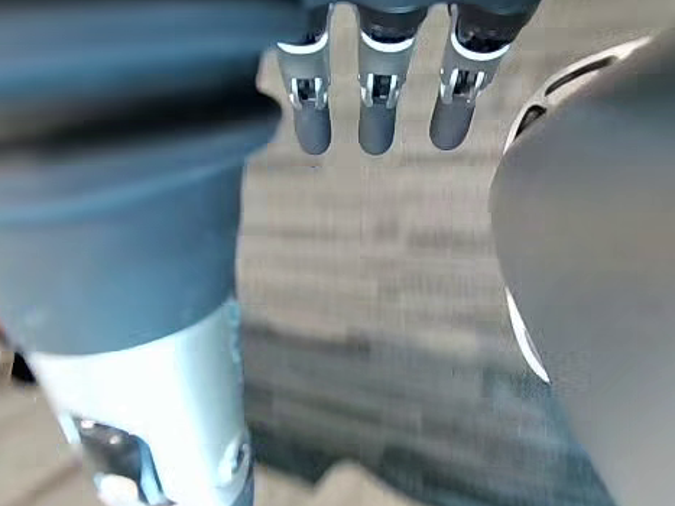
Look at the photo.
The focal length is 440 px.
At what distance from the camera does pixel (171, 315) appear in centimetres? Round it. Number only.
7
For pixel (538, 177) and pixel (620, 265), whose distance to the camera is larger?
pixel (538, 177)
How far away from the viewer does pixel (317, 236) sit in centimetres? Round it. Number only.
77
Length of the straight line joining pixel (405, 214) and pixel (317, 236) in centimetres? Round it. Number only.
17
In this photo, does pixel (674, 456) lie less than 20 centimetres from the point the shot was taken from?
yes
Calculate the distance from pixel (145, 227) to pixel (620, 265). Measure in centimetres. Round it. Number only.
11
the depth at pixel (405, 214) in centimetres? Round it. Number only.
68
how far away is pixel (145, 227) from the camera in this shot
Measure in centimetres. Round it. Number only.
6
